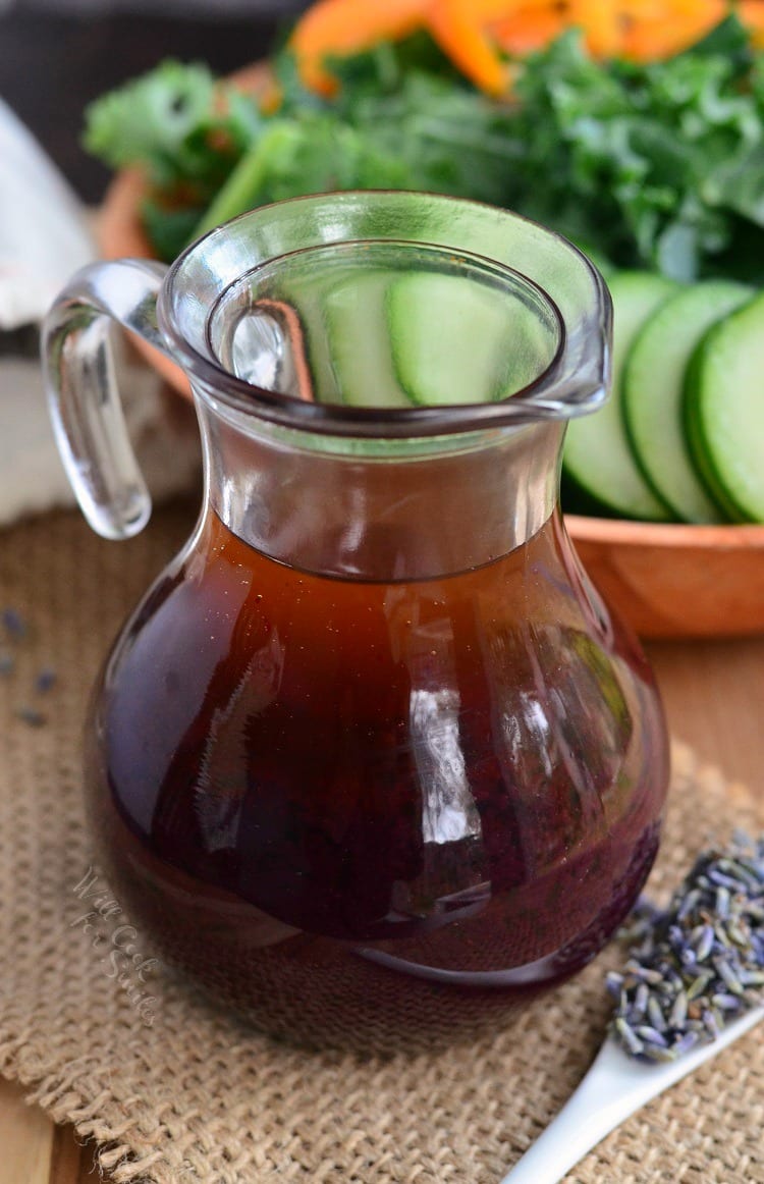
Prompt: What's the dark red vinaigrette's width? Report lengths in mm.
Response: Around 78 millimeters

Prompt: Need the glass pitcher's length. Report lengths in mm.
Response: Around 114 millimeters

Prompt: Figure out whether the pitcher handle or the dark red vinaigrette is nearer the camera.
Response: The dark red vinaigrette

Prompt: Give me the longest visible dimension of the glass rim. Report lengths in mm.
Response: Around 55 millimeters

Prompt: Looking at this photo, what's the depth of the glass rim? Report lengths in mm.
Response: Around 250 millimeters

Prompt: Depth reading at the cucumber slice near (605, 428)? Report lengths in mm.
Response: Around 395 millimeters

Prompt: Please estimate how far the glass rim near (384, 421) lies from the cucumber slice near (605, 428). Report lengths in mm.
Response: Around 151 millimeters

